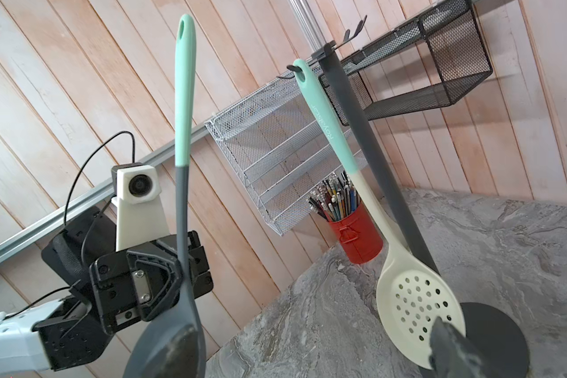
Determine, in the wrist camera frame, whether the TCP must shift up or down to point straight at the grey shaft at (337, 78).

up

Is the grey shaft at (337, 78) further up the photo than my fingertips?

yes

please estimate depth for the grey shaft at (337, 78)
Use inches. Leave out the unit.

11.5

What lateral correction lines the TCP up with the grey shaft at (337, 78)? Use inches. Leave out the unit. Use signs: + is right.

0.6

